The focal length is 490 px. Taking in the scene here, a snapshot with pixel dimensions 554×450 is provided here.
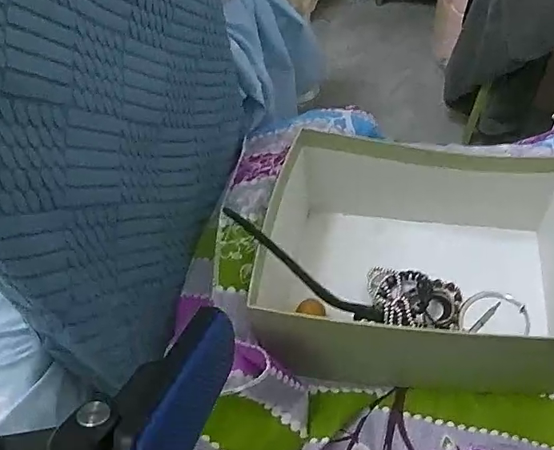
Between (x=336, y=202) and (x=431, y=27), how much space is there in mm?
1338

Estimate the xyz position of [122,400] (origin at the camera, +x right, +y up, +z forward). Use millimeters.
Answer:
(-31, -34, 88)

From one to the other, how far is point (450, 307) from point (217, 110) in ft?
0.956

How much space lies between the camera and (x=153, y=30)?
1.176 ft

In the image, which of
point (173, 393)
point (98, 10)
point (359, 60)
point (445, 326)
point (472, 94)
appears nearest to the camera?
point (173, 393)

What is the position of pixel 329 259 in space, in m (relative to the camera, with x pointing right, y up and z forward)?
(0.049, -0.033, 0.463)

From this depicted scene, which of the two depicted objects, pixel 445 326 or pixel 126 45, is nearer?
pixel 126 45

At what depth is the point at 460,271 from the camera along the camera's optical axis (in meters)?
0.436

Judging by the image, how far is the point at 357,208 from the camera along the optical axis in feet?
1.582

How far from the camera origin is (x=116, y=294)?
1.096 feet

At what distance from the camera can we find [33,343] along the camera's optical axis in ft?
0.973

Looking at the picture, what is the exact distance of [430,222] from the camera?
47.3 cm

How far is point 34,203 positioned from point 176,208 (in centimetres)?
17.4

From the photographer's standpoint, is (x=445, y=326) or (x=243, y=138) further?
(x=243, y=138)

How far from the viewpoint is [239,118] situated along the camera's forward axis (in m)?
0.539

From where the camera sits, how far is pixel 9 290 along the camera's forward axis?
0.815 feet

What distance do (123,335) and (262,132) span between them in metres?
0.287

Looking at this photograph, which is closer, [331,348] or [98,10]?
[98,10]

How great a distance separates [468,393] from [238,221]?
8.85 inches

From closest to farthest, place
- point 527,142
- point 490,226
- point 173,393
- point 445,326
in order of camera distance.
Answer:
point 173,393, point 445,326, point 490,226, point 527,142

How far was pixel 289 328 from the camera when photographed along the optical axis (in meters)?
0.327

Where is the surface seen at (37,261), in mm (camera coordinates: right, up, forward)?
(-138, -23, 257)

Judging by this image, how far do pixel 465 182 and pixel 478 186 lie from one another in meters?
0.013
